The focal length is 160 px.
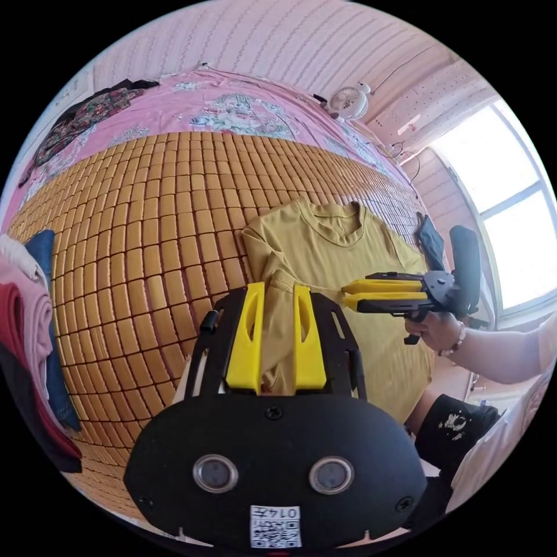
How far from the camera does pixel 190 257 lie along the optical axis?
0.170 meters

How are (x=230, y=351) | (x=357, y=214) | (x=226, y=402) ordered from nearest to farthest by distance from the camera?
(x=226, y=402), (x=230, y=351), (x=357, y=214)

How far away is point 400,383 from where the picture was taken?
270 mm

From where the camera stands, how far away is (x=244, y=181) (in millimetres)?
231

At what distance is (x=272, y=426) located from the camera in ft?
0.136

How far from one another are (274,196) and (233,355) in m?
0.248

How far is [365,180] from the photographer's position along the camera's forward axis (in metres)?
0.414

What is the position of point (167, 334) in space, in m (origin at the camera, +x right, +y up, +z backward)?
(-0.117, -0.052, -0.143)

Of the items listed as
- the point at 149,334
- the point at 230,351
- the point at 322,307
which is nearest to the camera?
the point at 230,351

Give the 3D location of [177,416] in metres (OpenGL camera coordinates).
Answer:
(-0.037, -0.047, -0.040)

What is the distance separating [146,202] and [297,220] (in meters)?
0.223

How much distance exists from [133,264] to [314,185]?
33.4 cm

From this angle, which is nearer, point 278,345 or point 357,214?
point 278,345

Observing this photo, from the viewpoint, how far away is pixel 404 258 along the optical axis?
0.383m

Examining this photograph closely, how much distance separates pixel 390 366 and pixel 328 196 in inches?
14.71

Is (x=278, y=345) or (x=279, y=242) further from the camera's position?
(x=279, y=242)

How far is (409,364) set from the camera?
0.296m

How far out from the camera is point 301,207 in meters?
0.245

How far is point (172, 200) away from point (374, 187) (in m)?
0.560

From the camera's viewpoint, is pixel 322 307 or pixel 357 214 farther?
pixel 357 214

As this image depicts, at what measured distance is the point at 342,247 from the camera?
274 millimetres

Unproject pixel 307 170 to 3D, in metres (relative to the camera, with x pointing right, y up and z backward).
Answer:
(0.059, 0.245, -0.302)

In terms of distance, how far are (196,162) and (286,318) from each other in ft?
0.919
